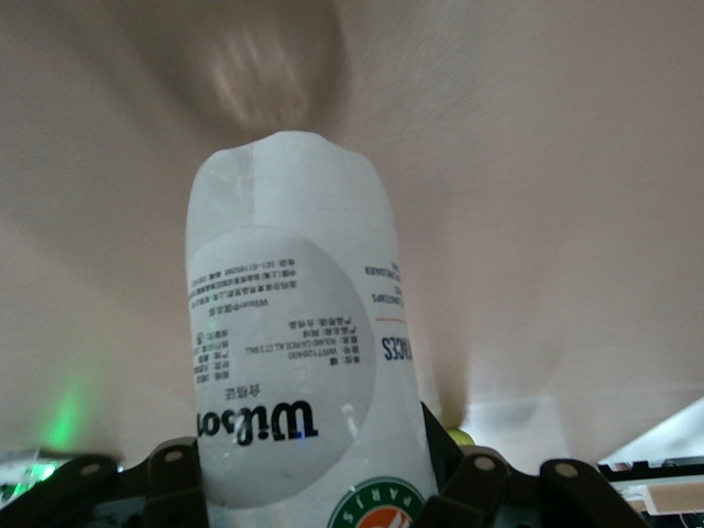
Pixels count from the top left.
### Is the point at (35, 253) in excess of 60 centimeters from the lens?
no

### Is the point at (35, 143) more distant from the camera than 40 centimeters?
no

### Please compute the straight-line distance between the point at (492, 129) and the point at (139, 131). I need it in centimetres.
Around 16.2 centimeters.

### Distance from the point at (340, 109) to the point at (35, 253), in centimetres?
Roughly 20.8 centimeters in a straight line.

